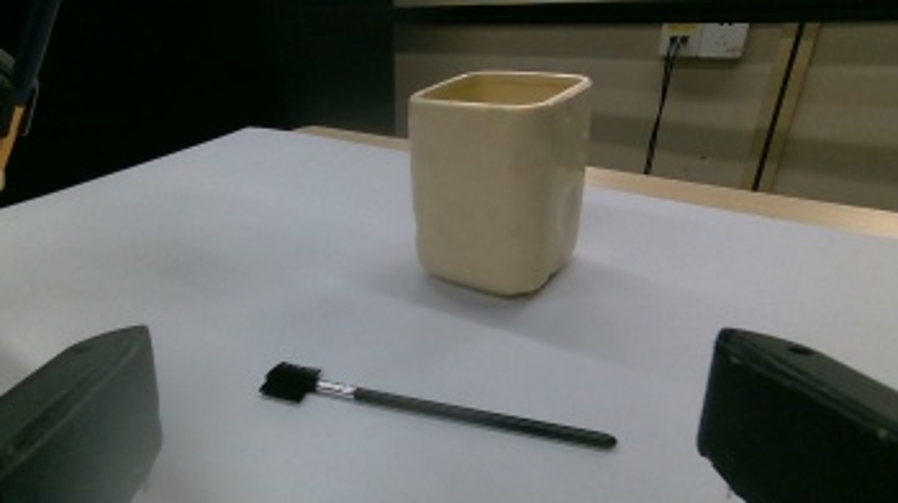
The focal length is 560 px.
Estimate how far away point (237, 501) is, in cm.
21.9
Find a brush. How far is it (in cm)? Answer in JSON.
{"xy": [291, 381], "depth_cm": 27.6}
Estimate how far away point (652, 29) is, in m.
1.277
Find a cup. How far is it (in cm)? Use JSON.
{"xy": [499, 121], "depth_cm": 26.8}
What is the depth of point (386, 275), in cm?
36.2
